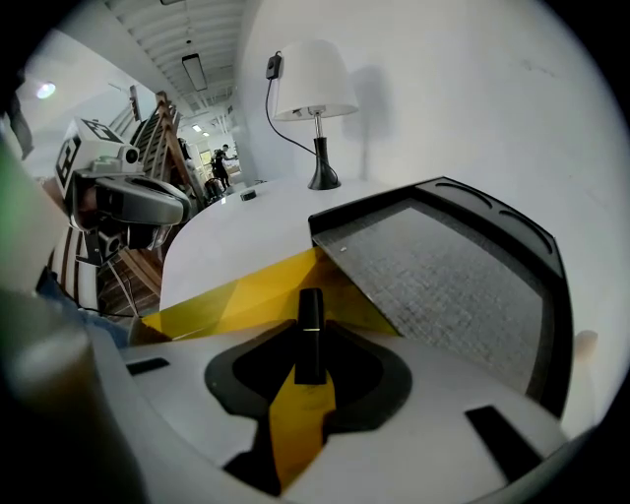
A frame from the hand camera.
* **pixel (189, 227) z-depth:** 0.348 meters
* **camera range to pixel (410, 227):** 0.124 meters
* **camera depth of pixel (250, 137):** 1.891 meters
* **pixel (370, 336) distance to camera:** 0.074 meters
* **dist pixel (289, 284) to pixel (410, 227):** 0.130 meters
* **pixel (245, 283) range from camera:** 0.124 meters
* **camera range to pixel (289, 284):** 0.144 meters
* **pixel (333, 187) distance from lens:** 0.396 meters
